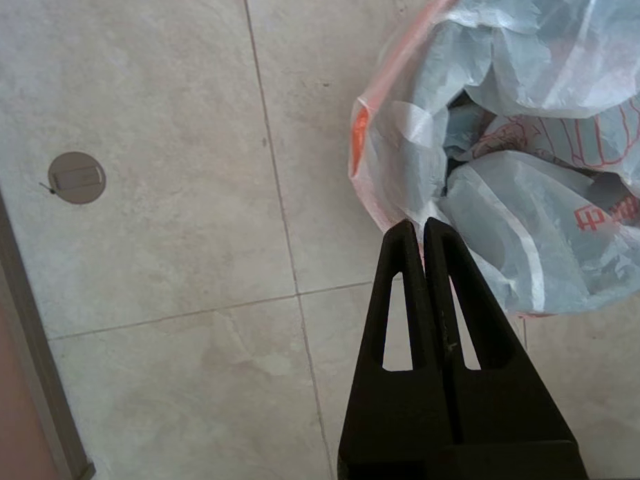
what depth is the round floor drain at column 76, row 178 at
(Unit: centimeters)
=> 51.6 centimeters
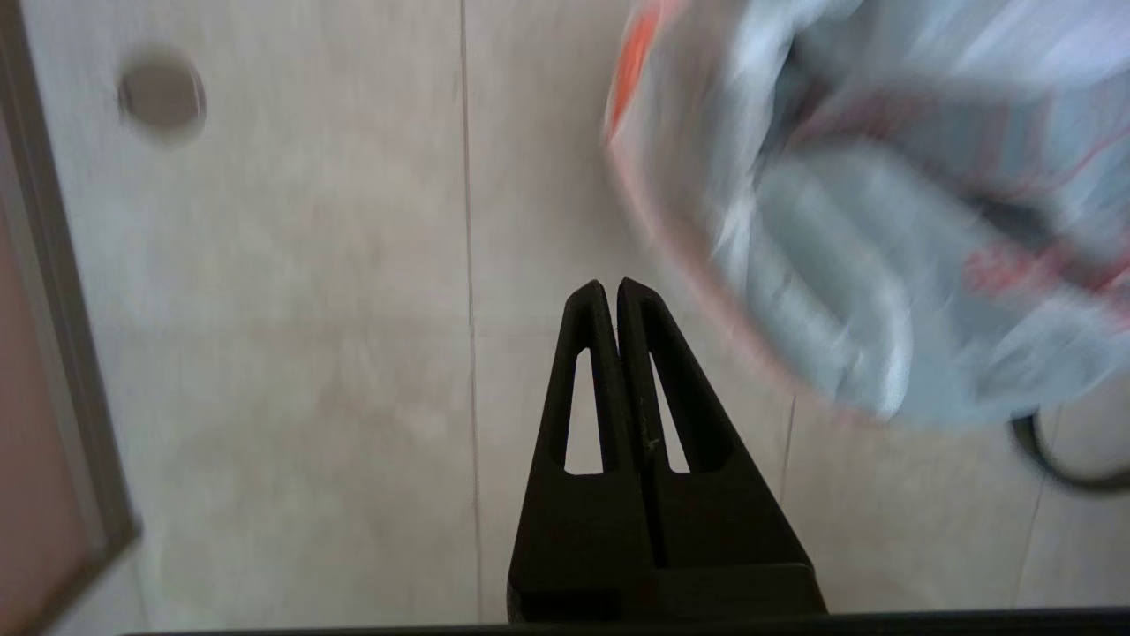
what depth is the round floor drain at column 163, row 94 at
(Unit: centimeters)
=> 42.6 centimeters
